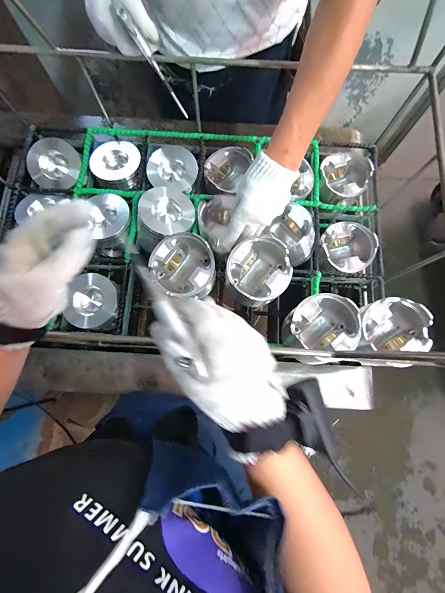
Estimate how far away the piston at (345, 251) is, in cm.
61.0
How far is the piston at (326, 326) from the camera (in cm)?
49.7
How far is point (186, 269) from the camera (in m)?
0.468
